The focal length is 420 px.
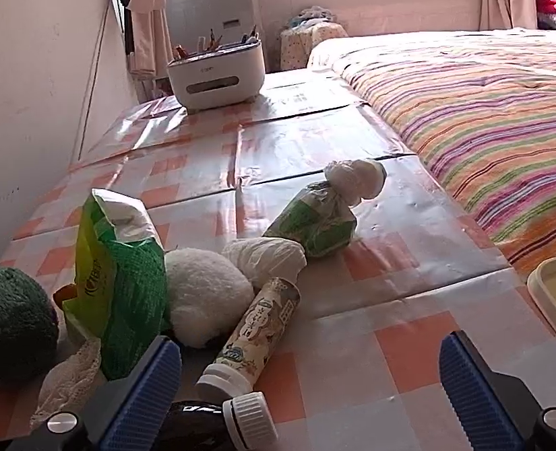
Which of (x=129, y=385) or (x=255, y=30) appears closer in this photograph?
(x=129, y=385)

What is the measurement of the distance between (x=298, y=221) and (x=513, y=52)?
1.035 m

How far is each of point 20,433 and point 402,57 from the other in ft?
3.682

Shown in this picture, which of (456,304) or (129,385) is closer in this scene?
(129,385)

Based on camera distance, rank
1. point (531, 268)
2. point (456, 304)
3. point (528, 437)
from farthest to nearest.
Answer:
point (531, 268)
point (456, 304)
point (528, 437)

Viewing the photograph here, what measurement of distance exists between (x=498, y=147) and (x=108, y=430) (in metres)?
0.525

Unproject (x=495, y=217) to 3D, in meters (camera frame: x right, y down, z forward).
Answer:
(0.224, -0.008, 0.386)

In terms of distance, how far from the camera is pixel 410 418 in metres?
0.209

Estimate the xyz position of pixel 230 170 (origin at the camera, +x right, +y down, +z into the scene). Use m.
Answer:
(-0.064, -0.074, 0.556)

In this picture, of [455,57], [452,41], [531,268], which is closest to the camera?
[531,268]

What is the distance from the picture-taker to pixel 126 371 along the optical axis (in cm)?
24.4

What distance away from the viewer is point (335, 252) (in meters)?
0.358

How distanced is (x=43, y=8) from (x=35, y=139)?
1.322 ft

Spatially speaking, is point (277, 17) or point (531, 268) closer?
point (531, 268)

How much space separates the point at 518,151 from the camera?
0.453 m

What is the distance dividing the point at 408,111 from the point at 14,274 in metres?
0.633

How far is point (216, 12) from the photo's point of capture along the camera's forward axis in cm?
196.1

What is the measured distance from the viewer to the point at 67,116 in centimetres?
104.7

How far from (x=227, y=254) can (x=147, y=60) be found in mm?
1575

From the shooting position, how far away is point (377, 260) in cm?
33.9

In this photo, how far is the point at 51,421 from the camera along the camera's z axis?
0.074 m

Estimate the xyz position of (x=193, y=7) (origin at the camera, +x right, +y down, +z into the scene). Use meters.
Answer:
(-0.464, -1.151, 1.951)

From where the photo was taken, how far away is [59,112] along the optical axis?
1.006m
